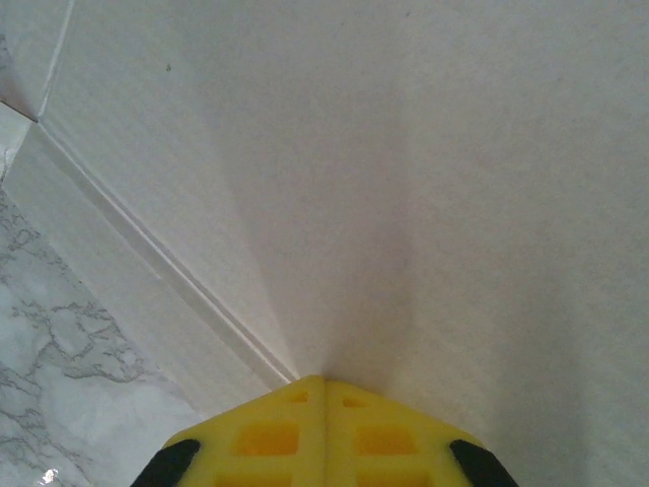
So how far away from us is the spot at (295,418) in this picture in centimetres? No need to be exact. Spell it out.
seven centimetres
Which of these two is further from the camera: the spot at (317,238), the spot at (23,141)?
the spot at (23,141)
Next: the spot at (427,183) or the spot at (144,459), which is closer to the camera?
the spot at (427,183)
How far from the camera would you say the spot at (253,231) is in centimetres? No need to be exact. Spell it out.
ten centimetres
